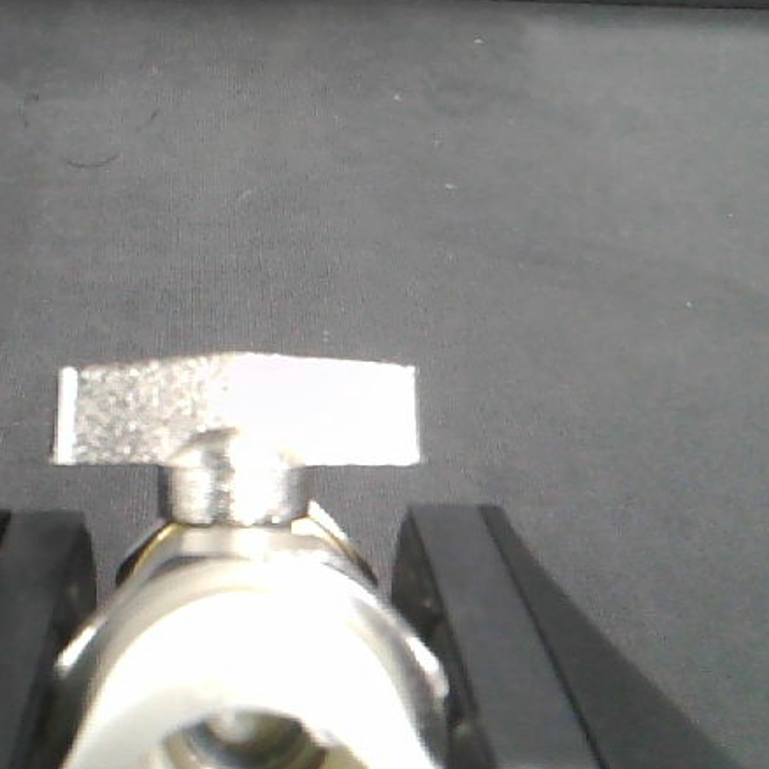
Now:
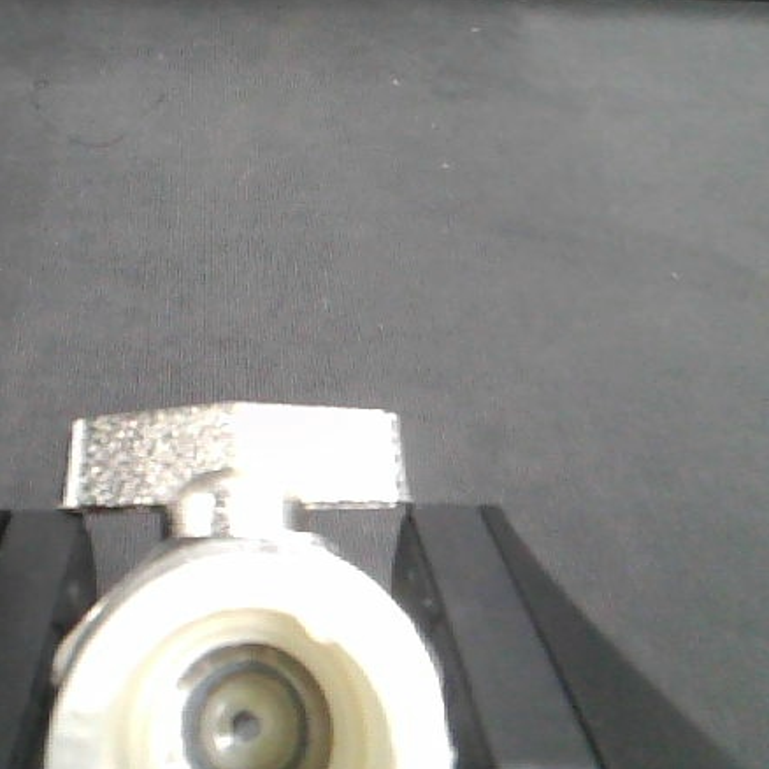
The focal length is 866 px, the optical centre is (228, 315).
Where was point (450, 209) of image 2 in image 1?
[454, 233]
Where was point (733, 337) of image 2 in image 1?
[750, 371]
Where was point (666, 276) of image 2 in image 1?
[679, 305]
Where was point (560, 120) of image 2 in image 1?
[568, 137]
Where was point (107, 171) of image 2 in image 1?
[99, 193]
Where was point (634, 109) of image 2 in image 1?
[644, 125]
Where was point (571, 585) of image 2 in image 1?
hidden
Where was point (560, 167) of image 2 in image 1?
[568, 188]
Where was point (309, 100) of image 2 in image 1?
[308, 117]
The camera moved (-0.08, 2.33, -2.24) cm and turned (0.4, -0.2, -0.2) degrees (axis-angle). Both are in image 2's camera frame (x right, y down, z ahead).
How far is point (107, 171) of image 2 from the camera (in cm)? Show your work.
Match in image 1: (99, 193)
Lens distortion: small
With the camera's turn undone = (99, 193) rotated by (-0.4, 0.2, 0.2) degrees = (103, 199)
Shift in y = 199 - 171 = 28 px
Pixels from centre = 199 - 315 = -116 px
Depth = (focal length · move down - pixels from centre · move ahead) / shift = (866 · 2.33 - (-116) · (-2.24)) / 28 = (2017.78 - 259.84) / 28 = 1757.94 / 28 = 62.8 cm
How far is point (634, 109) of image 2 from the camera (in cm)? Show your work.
Match in image 1: (644, 125)
Lens distortion: small
With the camera's turn undone = (644, 125) rotated by (-0.4, 0.2, 0.2) degrees = (648, 132)
Shift in y = 132 - 109 = 23 px
Pixels from centre = 132 - 315 = -183 px
Depth = (focal length · move down - pixels from centre · move ahead) / shift = (866 · 2.33 - (-183) · (-2.24)) / 23 = (2017.78 - 409.92) / 23 = 1607.86 / 23 = 69.9 cm
